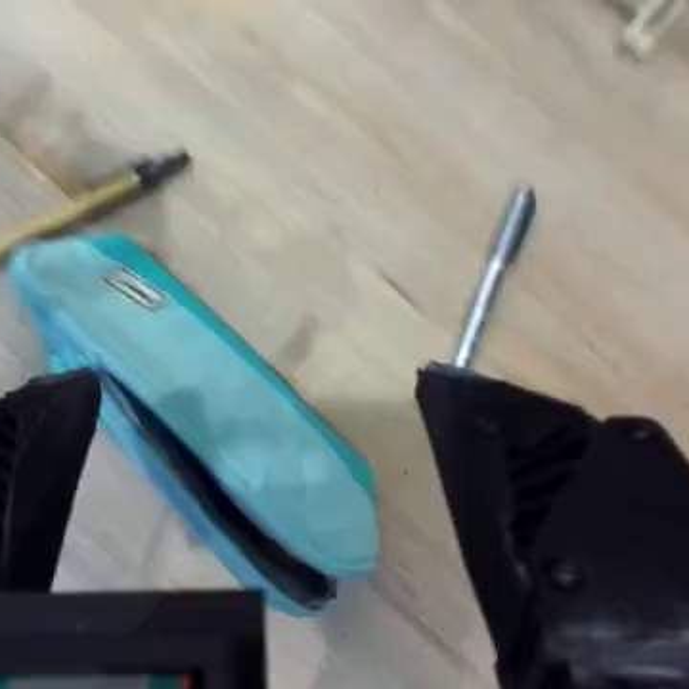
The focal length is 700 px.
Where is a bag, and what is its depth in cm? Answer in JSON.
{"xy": [198, 422], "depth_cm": 32.0}
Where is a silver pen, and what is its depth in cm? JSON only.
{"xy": [492, 278], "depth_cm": 39.5}
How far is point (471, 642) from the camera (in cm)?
38.6
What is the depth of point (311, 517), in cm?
31.7
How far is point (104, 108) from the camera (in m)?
0.429
